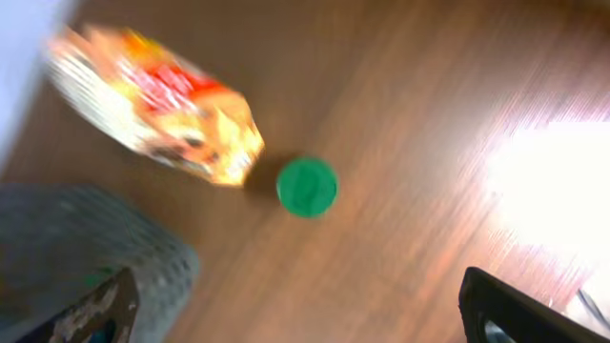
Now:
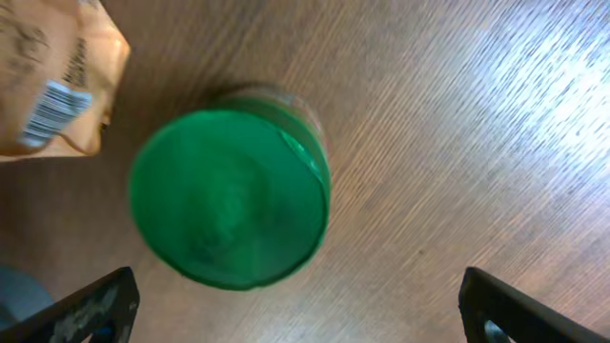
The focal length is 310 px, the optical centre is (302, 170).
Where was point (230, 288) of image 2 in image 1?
[303, 213]
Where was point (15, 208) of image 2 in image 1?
[195, 206]
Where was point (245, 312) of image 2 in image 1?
[296, 270]
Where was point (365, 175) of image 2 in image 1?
[357, 194]
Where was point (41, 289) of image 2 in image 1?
[193, 251]
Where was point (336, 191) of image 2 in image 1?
[344, 201]
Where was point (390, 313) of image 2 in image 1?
[373, 274]
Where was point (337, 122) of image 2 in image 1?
[344, 170]
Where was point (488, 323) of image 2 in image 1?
on the gripper
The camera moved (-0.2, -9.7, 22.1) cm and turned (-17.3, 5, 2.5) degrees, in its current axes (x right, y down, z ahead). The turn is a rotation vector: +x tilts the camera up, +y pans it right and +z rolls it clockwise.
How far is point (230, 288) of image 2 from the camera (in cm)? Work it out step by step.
Match in image 1: (303, 213)
Lens distortion: small
Without the rotation = (303, 213) rotated by (17.3, -5, -2.5) degrees = (275, 119)
Shift in y = 119 - 288 = -169 px
Pixels from centre = 119 - 170 = -51 px
Depth = (focal length * move down - pixels from centre * move ahead) / shift = (310 * (-9.7) - (-51) * 22.1) / (-169) = (-3007 - (-1127.1)) / (-169) = -1879.9 / (-169) = 11.1 cm
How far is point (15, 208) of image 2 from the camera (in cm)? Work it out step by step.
Match in image 1: (195, 206)
Lens distortion: small
Without the rotation = (195, 206) rotated by (17.3, -5, -2.5) degrees = (162, 117)
Shift in x = 162 - 15 = 147 px
Pixels from centre = 162 - 302 = -140 px
Depth = (focal length * move right - pixels from centre * move ahead) / shift = (310 * (-0.2) - (-140) * 22.1) / 147 = (-62 - (-3094)) / 147 = 3032 / 147 = 20.6 cm
